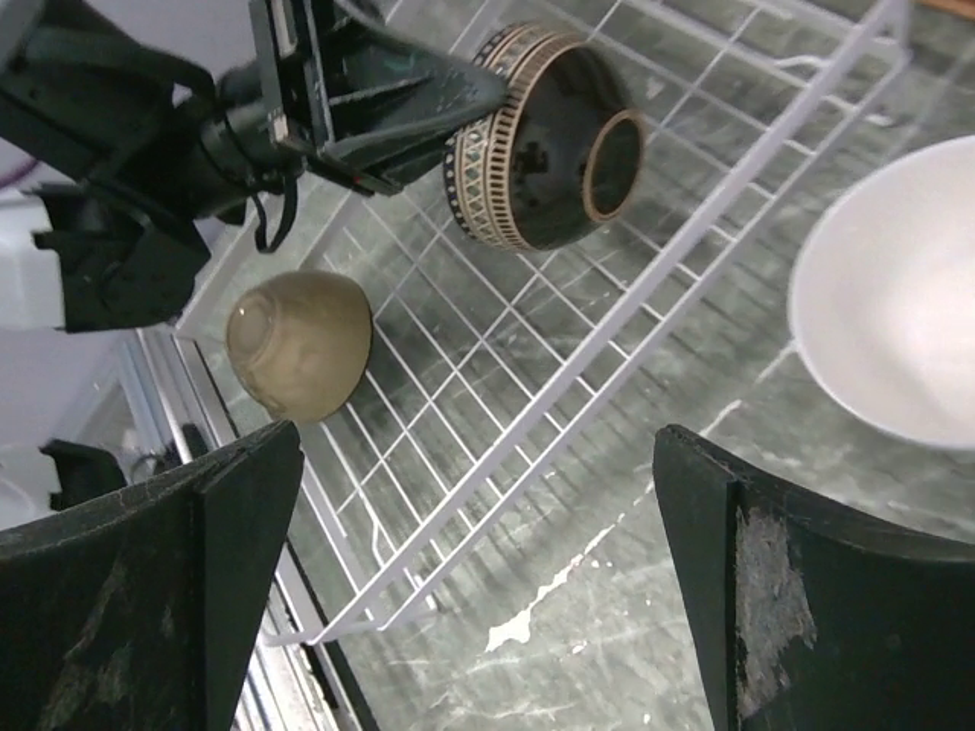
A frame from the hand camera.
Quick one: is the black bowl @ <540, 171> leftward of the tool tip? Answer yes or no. No
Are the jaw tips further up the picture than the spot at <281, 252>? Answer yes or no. No
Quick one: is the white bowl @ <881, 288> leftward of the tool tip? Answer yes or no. No
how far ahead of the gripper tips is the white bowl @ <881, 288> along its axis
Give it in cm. 10.7
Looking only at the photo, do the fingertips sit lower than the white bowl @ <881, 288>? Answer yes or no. Yes
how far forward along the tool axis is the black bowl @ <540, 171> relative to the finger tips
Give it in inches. 5.9
